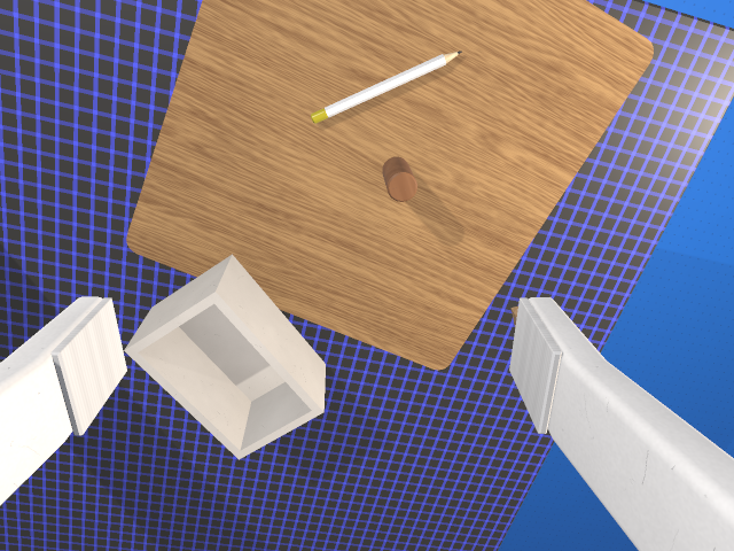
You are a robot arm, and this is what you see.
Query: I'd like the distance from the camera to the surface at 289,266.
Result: That's 44.1 centimeters.
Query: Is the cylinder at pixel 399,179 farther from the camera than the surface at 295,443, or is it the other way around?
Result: I'd go with the surface at 295,443.
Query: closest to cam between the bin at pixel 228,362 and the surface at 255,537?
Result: Should be the bin at pixel 228,362.
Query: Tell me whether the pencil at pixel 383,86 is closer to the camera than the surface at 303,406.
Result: Yes
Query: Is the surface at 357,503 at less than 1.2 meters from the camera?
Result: Yes
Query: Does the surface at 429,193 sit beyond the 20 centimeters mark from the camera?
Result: Yes
